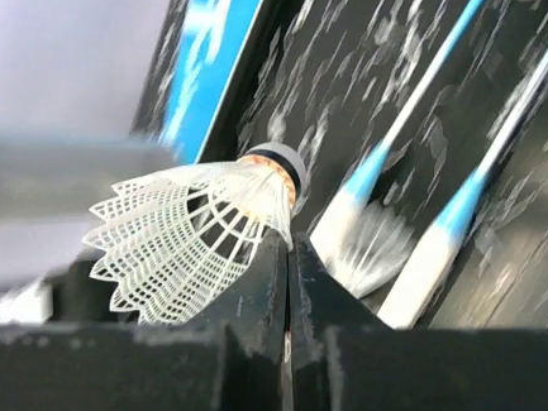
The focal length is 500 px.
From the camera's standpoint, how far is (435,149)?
356 mm

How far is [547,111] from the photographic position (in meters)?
0.295

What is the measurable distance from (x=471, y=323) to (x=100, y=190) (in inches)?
10.90

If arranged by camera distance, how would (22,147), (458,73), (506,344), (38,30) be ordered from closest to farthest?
(506,344) < (22,147) < (458,73) < (38,30)

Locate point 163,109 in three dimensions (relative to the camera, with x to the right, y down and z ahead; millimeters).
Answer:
(-153, -134, 691)

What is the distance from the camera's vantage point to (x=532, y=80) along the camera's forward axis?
0.293 metres

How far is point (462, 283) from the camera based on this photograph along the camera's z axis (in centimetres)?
33.8

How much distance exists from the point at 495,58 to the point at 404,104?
0.077 m

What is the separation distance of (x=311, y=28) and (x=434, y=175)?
0.199 m

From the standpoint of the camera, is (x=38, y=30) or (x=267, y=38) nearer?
(x=267, y=38)

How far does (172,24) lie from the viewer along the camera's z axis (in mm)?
683

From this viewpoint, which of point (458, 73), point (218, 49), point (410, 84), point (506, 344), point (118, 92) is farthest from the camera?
point (118, 92)

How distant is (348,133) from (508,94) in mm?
141

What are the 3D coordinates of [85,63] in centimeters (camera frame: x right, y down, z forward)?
(-27.5, -20.7, 72.3)

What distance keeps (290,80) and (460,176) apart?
0.210m

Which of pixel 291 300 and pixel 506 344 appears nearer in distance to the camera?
pixel 506 344

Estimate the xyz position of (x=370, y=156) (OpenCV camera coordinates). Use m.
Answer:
(0.079, -0.041, 0.404)

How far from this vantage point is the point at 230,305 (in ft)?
0.295

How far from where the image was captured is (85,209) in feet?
1.179

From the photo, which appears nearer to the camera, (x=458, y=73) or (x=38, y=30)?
(x=458, y=73)

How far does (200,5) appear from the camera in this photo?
59.2 cm

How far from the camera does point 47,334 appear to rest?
3.6cm

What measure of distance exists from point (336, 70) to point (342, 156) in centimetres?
7.9
